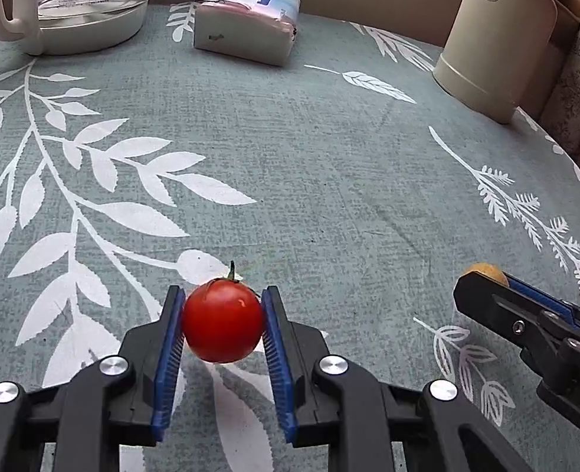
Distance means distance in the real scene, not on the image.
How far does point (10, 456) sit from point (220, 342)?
0.231ft

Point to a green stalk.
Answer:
[232, 272]

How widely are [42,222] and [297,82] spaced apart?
0.761 ft

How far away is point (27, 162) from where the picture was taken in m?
0.166

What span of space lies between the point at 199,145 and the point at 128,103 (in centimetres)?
6.7

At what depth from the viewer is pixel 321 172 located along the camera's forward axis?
8.80 inches

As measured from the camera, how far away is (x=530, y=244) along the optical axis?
9.33 inches

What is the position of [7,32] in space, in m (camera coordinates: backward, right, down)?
(-0.204, -0.236, -0.176)

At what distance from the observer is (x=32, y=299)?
124 millimetres

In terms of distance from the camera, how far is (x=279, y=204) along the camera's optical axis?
199mm

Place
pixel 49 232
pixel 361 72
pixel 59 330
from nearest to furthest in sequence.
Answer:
pixel 59 330
pixel 49 232
pixel 361 72

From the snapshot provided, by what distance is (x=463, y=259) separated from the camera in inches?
8.24

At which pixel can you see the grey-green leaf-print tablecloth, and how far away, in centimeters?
[313,175], 22.1 centimeters

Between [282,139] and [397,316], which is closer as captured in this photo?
[397,316]

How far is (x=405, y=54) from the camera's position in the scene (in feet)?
1.462

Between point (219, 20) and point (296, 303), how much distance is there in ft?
0.874

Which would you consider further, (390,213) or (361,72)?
(361,72)

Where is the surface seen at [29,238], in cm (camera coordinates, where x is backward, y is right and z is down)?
(-14.0, -12.3, 0.4)

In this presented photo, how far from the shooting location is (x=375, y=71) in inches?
14.37
